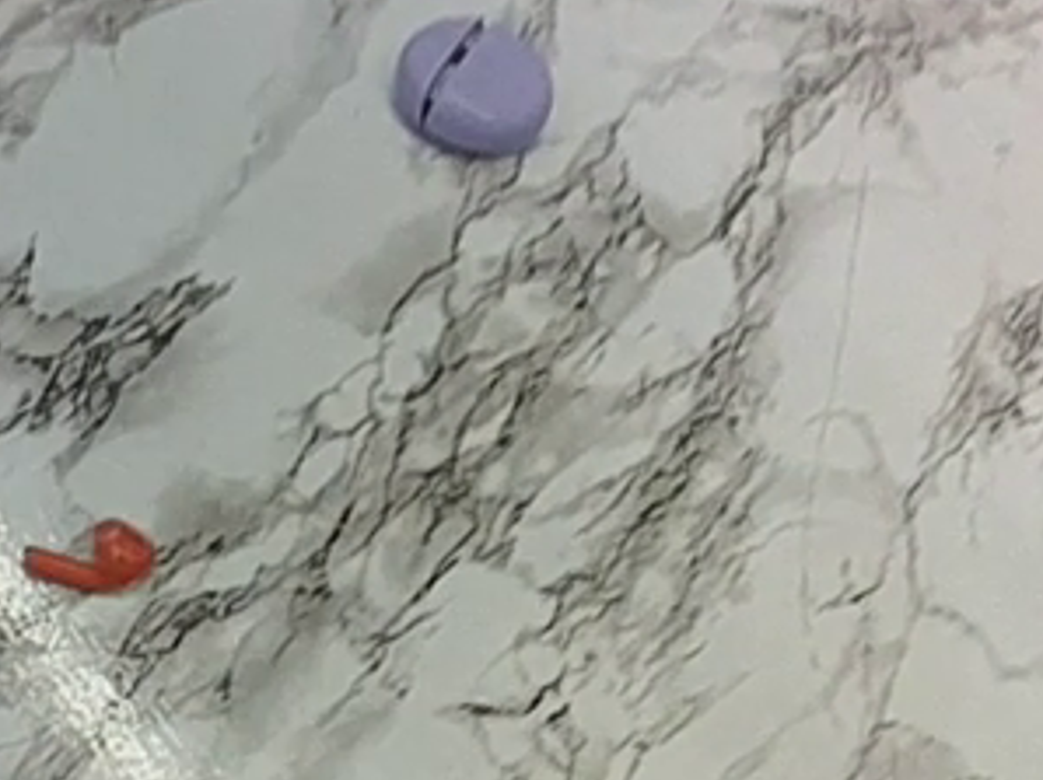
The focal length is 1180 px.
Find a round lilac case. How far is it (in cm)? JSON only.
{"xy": [470, 85], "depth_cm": 36.0}
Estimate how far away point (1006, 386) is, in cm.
37.7
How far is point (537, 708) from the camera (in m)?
0.294
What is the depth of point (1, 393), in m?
0.303
